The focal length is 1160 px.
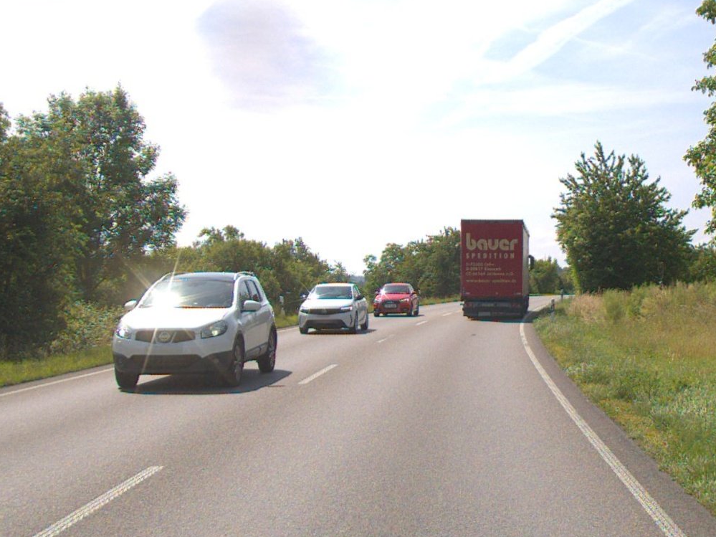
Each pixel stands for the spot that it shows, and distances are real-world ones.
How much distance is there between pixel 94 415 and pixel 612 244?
56.7 meters

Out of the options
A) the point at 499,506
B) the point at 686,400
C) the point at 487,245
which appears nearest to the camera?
the point at 499,506

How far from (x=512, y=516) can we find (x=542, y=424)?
17.0 ft

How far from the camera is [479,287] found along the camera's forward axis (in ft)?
152

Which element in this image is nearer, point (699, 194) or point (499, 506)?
point (499, 506)

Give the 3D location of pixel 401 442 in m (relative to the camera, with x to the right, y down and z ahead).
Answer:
(0.42, 1.61, 11.23)

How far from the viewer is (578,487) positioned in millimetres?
8704

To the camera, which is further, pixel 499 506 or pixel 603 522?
pixel 499 506

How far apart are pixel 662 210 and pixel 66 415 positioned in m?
59.1

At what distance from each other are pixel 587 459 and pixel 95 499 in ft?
13.8

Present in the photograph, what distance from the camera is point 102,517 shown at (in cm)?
774

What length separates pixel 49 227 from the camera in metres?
26.4

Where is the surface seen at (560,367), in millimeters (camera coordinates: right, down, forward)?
(3753, 1742, 21197)

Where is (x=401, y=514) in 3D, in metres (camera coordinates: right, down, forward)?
(0.30, 1.57, 7.78)

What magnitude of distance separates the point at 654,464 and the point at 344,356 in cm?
1452

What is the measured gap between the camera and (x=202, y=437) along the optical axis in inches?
456

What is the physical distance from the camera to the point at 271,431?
12.1 m

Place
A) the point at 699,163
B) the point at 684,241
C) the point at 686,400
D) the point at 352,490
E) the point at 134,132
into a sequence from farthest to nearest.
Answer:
the point at 684,241, the point at 134,132, the point at 699,163, the point at 686,400, the point at 352,490

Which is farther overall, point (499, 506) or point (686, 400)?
point (686, 400)

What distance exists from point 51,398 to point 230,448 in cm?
592

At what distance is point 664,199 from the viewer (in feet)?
231

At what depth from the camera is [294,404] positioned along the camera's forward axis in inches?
581

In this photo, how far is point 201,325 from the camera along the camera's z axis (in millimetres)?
17614
